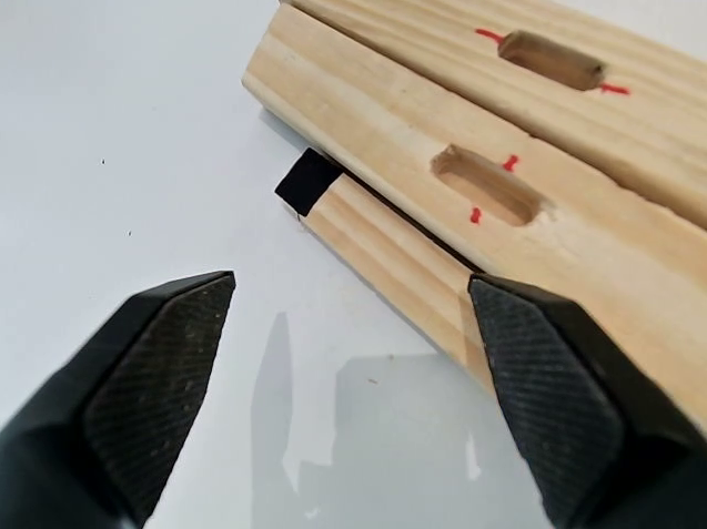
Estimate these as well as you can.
what is distance between the thin black-tipped crossbar located at [387, 264] and the surface at [595, 191]
Measure in centimetres. No need to be exact. Answer in JSON.
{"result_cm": 6}
Give the depth of the thin black-tipped crossbar located at [387, 264] relative to the camera. Measure in centimetres. No need to be exact. Answer in JSON.
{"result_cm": 12}
Guess how far the surface at [633, 266] is from the lens. Measure in centimetres. No need to be exact. Answer in JSON.
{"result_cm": 9}
How far into the scene is the surface at [304, 510], counting from the camera? Measure in centimetres. No need to be exact. Answer in JSON.
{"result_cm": 12}
Could you check which is nearer to the camera, the surface at [366, 447] or the surface at [595, 191]? Answer in JSON.
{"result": "surface at [595, 191]"}
